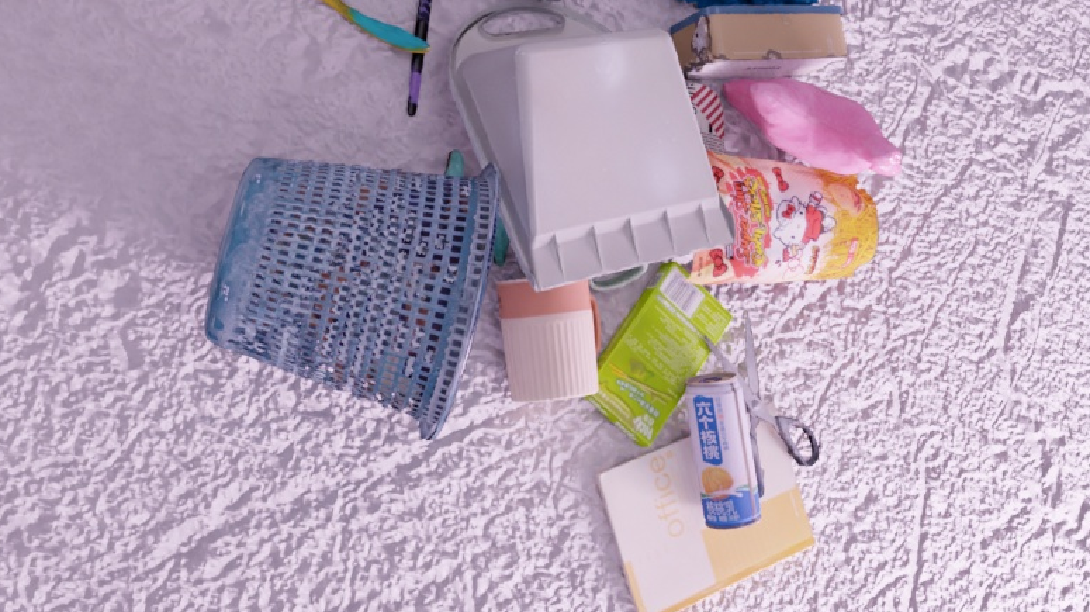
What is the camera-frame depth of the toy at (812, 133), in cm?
128.0
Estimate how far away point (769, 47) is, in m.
1.271
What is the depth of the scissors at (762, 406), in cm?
123.7
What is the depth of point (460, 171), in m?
1.147
